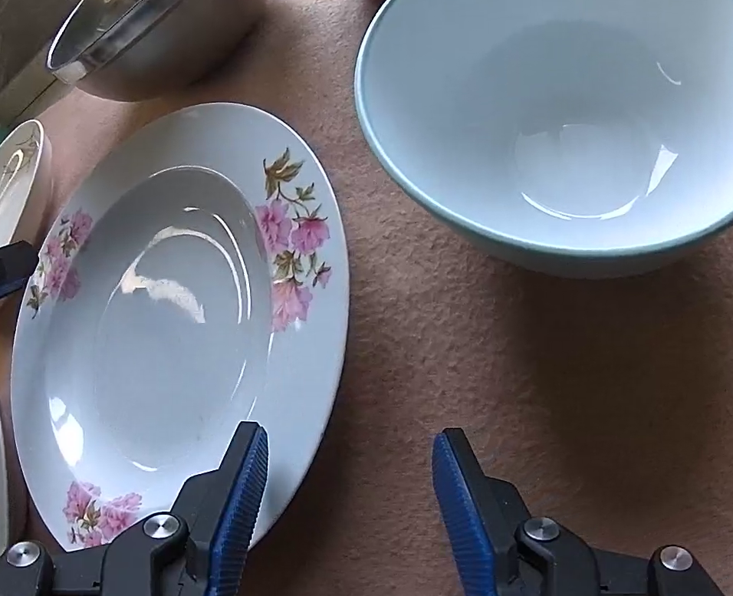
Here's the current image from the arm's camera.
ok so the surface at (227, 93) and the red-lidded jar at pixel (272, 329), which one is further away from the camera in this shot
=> No red-lidded jar in view, so I can't say.
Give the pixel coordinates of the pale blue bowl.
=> (571, 92)
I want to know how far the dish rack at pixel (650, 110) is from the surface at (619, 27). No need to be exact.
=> I can't answer that: there isn't a dish rack in the photo.
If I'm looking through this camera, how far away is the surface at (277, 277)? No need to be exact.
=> It's about 0.15 m away.
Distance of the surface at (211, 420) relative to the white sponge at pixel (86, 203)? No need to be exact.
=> This image doesn't seem to have a white sponge in it.
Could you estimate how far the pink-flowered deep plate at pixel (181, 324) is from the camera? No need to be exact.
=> 0.18 m or so.
